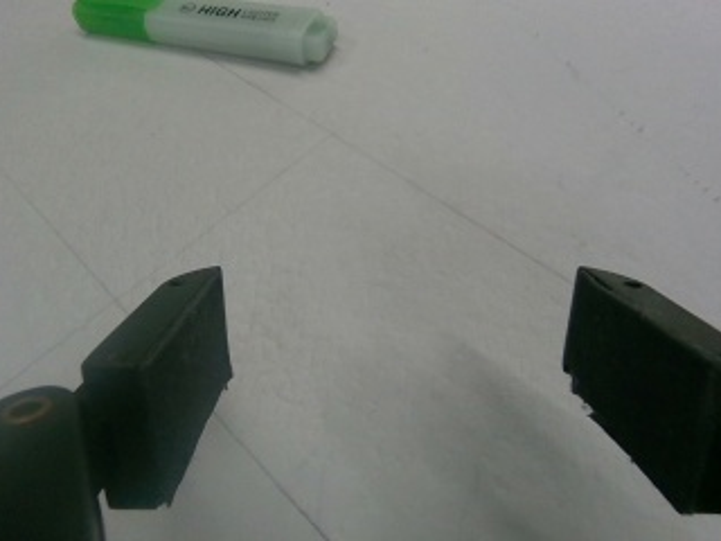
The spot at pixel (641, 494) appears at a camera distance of 114 millimetres.
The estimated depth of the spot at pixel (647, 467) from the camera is 78 millimetres.
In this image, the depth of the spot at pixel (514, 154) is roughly 172 millimetres.
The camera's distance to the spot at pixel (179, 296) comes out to 83 millimetres.
